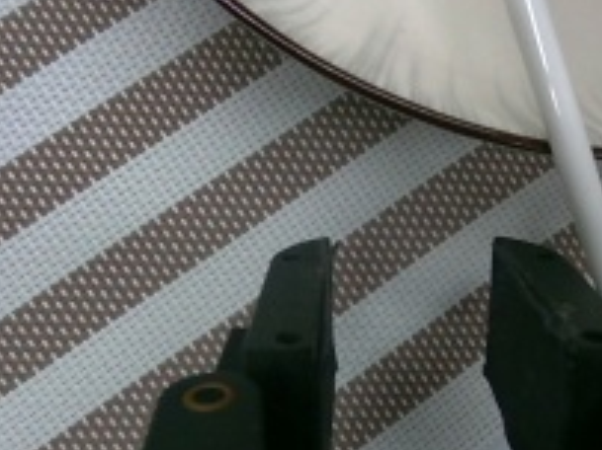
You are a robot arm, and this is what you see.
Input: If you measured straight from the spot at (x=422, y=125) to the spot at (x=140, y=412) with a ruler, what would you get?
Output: 0.075 m
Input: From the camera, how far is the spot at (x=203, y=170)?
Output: 0.122 m
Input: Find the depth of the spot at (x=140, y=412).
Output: 0.118 m
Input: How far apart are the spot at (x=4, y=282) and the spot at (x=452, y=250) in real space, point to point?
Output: 0.082 m
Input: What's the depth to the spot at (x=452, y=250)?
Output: 0.122 m
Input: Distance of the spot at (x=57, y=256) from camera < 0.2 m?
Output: yes
